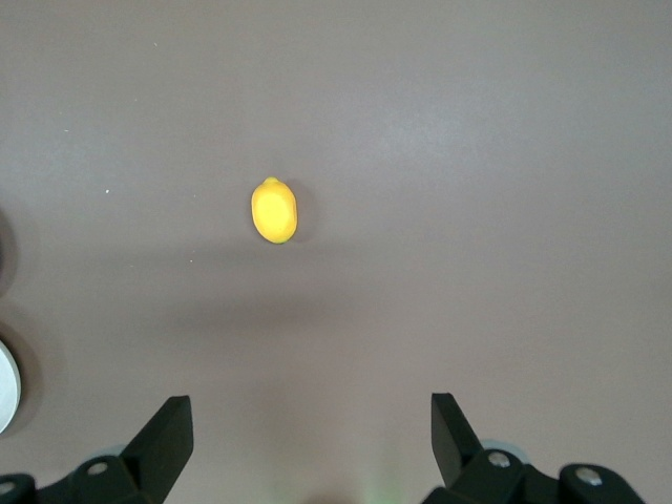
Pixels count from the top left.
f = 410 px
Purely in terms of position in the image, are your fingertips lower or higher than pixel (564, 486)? Higher.
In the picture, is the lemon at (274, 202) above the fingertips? Yes.
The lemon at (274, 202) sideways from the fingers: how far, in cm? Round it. Left by 7 centimetres.
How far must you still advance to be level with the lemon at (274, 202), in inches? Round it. 15 inches.
